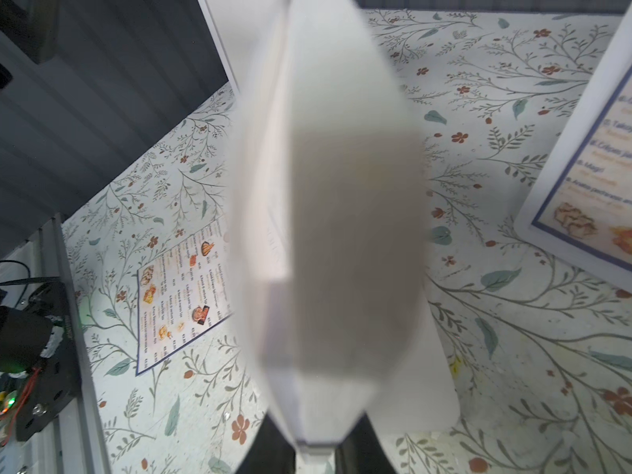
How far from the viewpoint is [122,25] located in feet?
1.520

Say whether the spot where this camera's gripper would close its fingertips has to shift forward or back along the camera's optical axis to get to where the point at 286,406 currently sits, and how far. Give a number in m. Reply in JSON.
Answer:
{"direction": "back", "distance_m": 0.026}

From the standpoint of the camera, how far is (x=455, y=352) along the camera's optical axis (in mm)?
201

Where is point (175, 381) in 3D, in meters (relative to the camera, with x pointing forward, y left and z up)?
(0.266, 0.139, -0.133)

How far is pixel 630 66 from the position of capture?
13.6cm

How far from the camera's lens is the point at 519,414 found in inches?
6.81

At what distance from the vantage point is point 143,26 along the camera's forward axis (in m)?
0.481

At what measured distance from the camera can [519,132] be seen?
0.275m

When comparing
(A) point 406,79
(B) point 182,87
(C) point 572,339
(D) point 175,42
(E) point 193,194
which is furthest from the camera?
(B) point 182,87

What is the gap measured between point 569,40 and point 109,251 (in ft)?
2.213

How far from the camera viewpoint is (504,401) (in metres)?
0.178

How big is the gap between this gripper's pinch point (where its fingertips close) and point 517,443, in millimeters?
160

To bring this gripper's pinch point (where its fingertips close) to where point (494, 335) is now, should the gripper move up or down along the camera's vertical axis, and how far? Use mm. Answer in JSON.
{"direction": "down", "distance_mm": 19}

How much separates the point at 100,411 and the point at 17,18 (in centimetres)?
31.3

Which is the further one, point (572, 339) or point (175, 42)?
point (175, 42)

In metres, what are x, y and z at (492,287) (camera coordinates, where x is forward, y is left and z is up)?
(0.214, -0.143, -0.038)

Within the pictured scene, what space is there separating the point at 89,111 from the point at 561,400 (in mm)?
725

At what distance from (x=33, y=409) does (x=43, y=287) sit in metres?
0.184

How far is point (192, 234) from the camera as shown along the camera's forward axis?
1.202ft

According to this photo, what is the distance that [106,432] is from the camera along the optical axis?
263mm

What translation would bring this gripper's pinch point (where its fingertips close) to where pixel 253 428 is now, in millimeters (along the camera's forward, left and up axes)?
(125, 53, -98)

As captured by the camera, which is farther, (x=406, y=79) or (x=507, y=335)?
(x=406, y=79)

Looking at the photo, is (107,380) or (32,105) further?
(32,105)

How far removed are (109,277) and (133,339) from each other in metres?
0.122

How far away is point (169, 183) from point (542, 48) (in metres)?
0.560

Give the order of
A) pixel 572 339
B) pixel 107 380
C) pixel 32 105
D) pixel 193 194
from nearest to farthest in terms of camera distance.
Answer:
1. pixel 572 339
2. pixel 107 380
3. pixel 193 194
4. pixel 32 105

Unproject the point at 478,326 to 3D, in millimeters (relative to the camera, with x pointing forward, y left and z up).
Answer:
(204, -125, -64)
